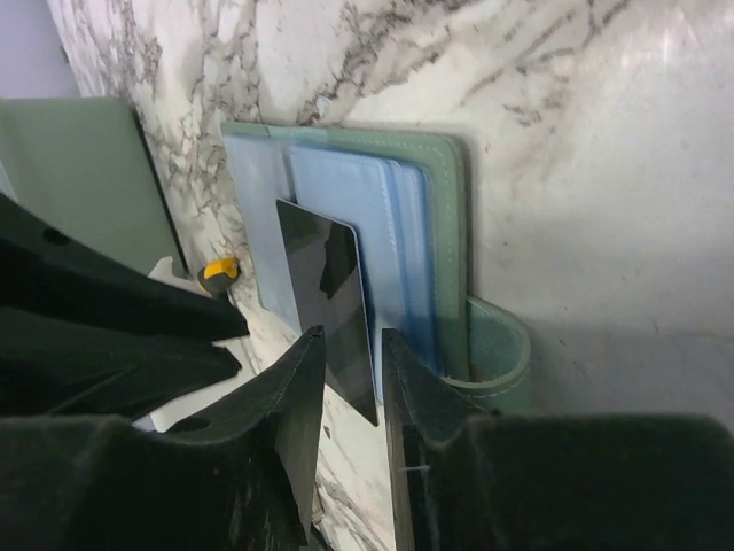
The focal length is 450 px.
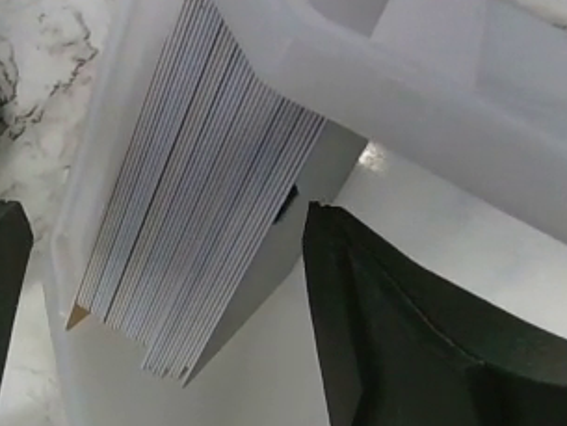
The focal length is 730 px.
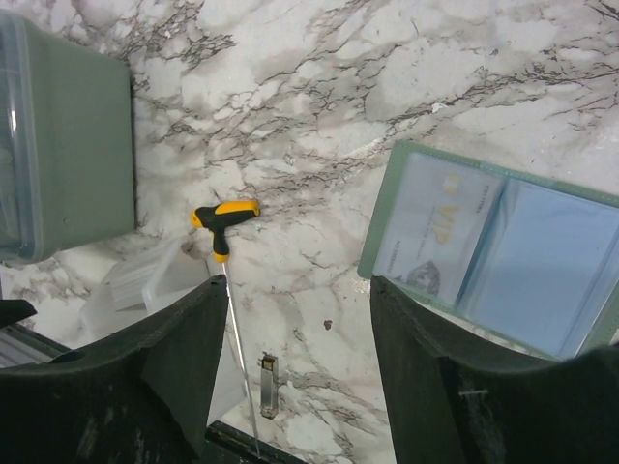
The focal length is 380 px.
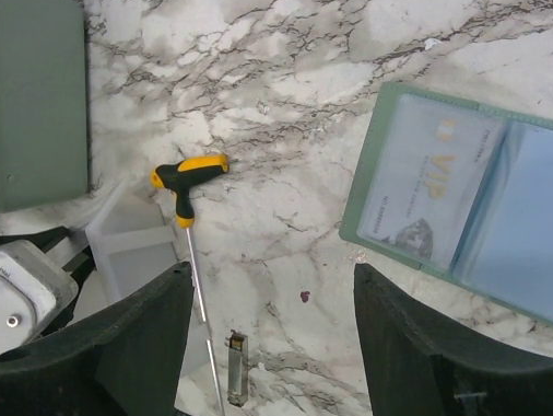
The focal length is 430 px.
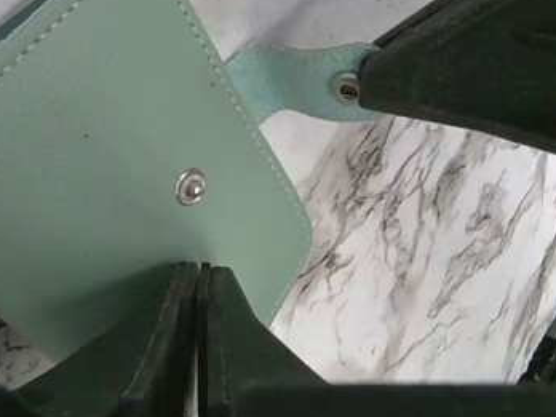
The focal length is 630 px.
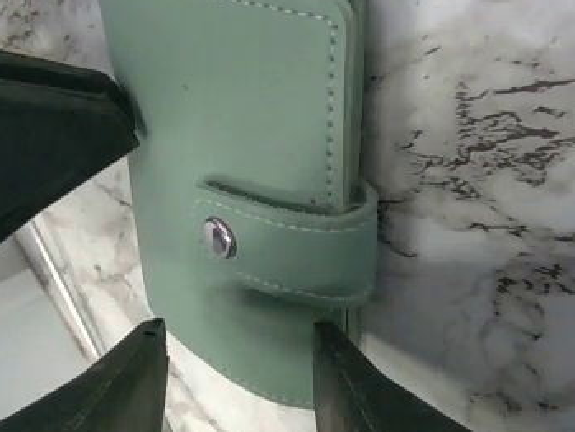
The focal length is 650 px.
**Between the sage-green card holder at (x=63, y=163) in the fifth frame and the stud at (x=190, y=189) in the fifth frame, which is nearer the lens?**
sage-green card holder

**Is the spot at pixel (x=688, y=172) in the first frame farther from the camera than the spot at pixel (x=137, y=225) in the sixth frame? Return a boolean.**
false

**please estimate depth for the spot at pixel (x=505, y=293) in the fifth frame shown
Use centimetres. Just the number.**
32.3

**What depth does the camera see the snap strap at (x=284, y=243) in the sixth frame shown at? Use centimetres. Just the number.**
13.0

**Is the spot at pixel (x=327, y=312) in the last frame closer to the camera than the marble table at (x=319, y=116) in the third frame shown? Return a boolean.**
true

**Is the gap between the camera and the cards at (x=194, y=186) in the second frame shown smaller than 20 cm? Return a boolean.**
true

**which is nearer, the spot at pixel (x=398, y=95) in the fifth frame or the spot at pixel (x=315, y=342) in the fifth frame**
spot at pixel (x=398, y=95) in the fifth frame

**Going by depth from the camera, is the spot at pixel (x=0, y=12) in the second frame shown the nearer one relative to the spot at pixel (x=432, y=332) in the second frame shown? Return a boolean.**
false

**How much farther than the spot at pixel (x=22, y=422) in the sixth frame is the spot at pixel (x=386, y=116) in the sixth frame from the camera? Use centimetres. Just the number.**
3.7

